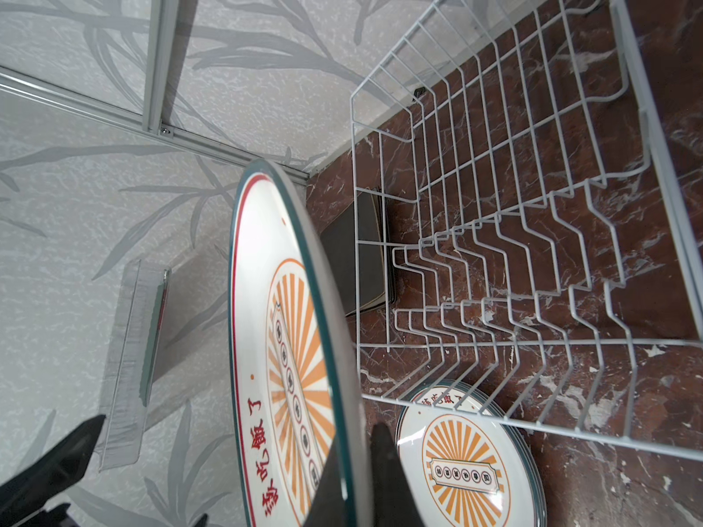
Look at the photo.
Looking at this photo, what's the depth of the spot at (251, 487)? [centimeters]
19.2 centimeters

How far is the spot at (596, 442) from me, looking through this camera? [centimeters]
28.0 centimeters

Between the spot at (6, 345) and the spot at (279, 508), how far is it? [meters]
0.700 meters

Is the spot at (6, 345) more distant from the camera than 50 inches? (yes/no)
no

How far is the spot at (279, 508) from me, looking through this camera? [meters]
0.170 meters

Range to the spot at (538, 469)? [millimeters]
317 millimeters

